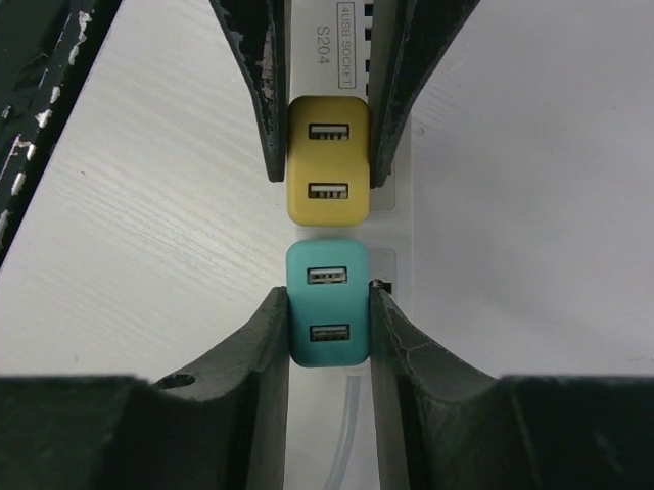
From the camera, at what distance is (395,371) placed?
81mm

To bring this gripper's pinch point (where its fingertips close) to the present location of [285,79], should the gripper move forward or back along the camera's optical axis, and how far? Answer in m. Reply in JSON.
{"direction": "back", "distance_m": 0.039}

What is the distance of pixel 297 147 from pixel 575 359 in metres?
0.18

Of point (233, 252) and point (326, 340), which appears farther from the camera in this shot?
point (233, 252)

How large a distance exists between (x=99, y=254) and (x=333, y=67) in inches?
5.58

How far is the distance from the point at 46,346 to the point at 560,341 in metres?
0.26

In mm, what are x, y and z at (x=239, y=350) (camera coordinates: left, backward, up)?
(18, -91, -22)

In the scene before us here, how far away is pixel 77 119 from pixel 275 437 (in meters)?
0.19

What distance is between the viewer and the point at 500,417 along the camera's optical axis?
0.119 ft

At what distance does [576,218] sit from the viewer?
0.21 m

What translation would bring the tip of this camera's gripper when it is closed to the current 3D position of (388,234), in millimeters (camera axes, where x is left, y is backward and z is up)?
(-24, -30, 22)

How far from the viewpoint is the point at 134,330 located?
21.9 centimetres

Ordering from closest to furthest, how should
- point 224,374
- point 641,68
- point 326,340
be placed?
point 224,374
point 326,340
point 641,68

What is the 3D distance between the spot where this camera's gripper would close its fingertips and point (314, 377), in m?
0.08

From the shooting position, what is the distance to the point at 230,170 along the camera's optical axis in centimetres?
21.1

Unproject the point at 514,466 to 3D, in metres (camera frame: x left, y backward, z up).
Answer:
(-0.015, -0.034, -0.017)

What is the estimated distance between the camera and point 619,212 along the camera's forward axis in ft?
0.68

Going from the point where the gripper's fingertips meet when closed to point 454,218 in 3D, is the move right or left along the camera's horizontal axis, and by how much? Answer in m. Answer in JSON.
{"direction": "right", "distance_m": 0.059}

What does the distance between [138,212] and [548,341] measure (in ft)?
0.69

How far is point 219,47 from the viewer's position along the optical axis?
206mm

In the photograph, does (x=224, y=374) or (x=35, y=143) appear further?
(x=35, y=143)

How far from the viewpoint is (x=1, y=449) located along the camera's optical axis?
0.03m

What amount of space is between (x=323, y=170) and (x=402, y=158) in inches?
2.26

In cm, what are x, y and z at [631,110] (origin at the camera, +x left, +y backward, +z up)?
(-14.3, -20.3, 6.3)

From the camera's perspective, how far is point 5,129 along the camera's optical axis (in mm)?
211

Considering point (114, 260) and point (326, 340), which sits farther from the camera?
point (114, 260)

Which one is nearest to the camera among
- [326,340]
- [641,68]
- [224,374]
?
[224,374]
